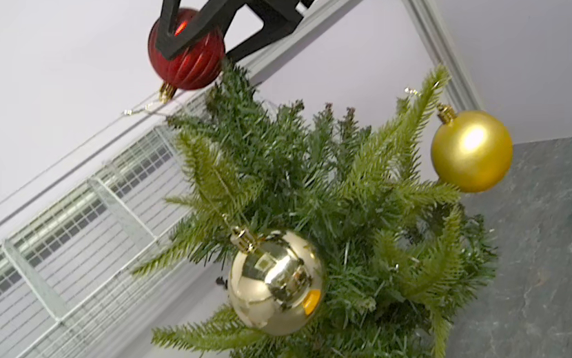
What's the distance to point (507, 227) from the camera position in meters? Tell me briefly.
Around 0.666m.
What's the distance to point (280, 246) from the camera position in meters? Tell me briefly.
Around 0.264m.
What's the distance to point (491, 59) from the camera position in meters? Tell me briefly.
Around 0.850m.
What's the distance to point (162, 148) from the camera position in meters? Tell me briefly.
Around 0.669m.
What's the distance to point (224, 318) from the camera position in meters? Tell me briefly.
Around 0.377m.
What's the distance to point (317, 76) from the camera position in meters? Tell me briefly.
Around 0.810m.
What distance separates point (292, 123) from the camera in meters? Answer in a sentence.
I'd say 0.382m.
